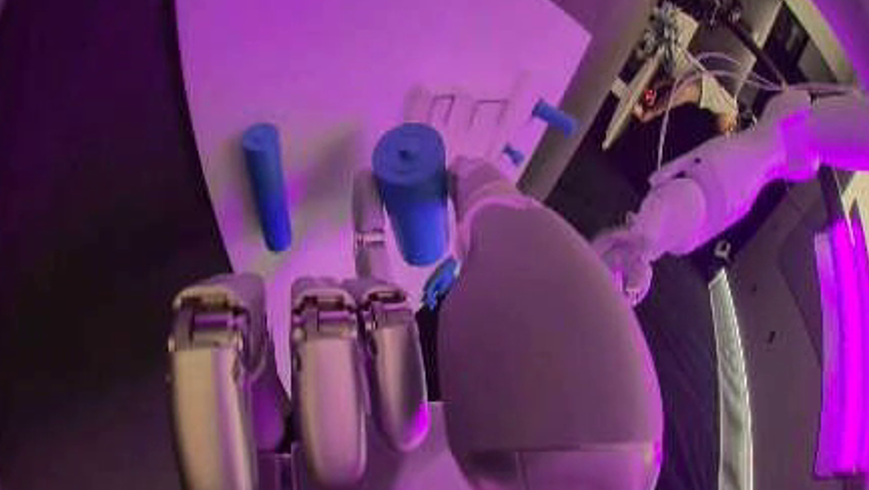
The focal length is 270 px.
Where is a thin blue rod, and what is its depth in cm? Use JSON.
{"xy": [265, 185], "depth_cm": 8.9}
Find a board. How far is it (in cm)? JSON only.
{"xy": [316, 11], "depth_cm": 7.6}
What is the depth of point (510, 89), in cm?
20.4
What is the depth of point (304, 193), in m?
0.124
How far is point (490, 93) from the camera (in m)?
0.188
